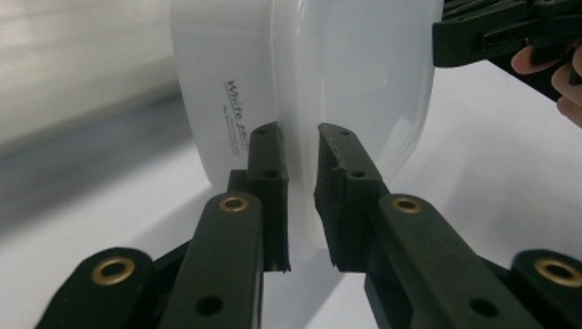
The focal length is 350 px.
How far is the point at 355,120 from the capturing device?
0.546ft

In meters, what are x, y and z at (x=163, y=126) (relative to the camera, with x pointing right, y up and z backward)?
(-0.085, 0.025, -0.228)

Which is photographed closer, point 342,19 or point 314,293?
point 342,19

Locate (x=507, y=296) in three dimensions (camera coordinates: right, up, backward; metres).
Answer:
(0.033, -0.020, -0.054)

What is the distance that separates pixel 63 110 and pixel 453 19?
0.21 metres

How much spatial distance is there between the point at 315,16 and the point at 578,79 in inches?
6.86

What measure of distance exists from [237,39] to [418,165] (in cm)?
21.9

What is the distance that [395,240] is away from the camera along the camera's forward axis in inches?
2.68

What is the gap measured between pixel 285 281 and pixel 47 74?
188mm

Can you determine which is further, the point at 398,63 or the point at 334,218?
the point at 398,63

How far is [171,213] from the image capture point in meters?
0.19

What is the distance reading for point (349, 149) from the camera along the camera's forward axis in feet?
0.32

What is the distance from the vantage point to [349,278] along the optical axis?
0.670 ft

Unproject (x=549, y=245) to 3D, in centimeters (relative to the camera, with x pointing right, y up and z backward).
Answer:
(20.7, -6.5, -28.6)

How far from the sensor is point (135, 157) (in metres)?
0.21

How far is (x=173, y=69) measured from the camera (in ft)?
0.80

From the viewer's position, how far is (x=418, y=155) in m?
0.30

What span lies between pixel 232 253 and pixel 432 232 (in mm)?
39

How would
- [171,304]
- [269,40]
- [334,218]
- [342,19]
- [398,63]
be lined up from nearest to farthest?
1. [171,304]
2. [334,218]
3. [269,40]
4. [342,19]
5. [398,63]

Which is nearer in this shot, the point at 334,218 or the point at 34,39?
the point at 334,218

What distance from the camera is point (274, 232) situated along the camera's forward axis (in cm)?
8.5

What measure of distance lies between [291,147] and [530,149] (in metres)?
0.36

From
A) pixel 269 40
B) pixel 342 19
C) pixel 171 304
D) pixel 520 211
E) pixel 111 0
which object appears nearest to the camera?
pixel 171 304
